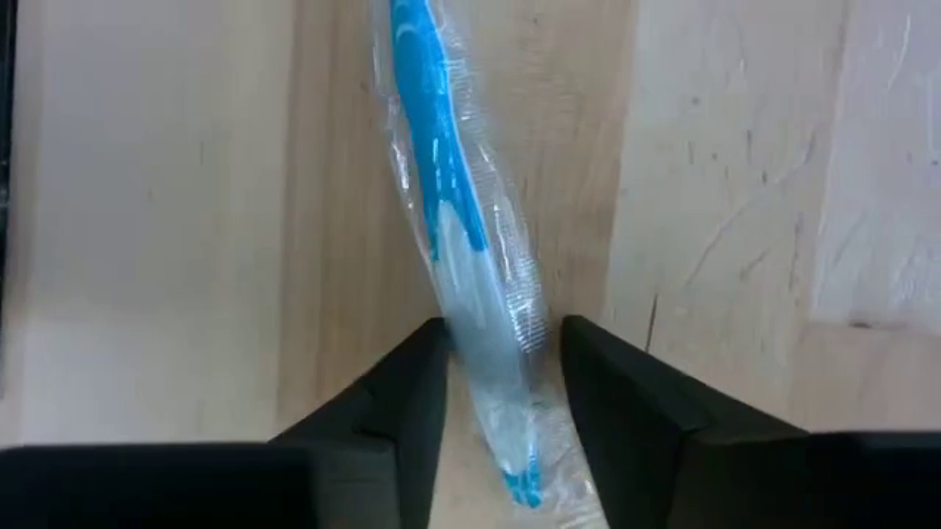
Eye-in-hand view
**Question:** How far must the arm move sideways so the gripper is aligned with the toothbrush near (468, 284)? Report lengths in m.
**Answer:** left: 0.010

